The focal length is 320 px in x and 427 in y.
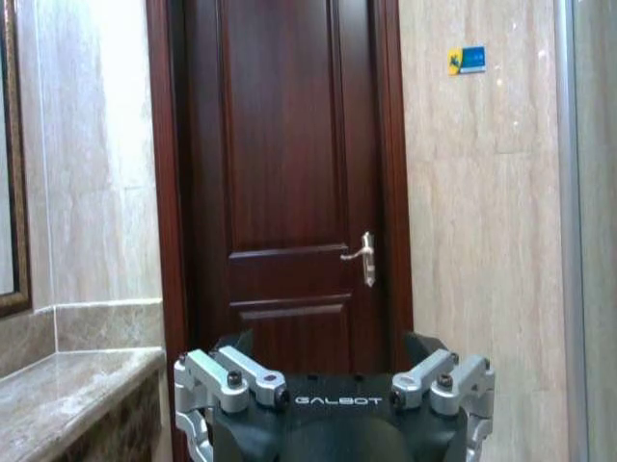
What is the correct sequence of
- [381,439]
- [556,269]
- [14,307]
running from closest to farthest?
1. [381,439]
2. [14,307]
3. [556,269]

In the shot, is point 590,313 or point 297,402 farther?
point 590,313

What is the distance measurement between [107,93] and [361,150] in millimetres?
896

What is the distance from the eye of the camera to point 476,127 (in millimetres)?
1026

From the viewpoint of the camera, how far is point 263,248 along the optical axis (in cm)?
113.9

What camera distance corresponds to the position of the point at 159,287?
105.0cm

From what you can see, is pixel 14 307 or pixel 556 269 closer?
pixel 14 307

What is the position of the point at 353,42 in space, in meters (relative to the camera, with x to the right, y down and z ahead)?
(0.142, -0.522, 1.137)

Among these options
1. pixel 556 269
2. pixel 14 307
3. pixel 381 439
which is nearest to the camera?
pixel 381 439

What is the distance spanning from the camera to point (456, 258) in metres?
1.020

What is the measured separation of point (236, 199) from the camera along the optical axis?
45.06 inches

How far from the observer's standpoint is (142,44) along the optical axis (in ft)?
3.541

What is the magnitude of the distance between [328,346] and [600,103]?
3.364 ft

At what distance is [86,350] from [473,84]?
1.444 metres

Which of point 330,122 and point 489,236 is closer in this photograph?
point 489,236

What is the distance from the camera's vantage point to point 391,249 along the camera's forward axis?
101.1cm

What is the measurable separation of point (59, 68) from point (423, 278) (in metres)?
1.353

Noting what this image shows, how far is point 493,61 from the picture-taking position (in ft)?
3.373

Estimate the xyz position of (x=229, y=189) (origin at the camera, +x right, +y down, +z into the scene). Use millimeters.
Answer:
(-306, -125, 1145)

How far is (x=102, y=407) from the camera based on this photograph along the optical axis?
73.5 cm

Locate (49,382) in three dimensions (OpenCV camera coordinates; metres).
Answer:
(-0.705, 0.296, 0.831)

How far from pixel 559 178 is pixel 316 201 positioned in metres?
0.796

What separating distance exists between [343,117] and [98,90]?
2.808 ft
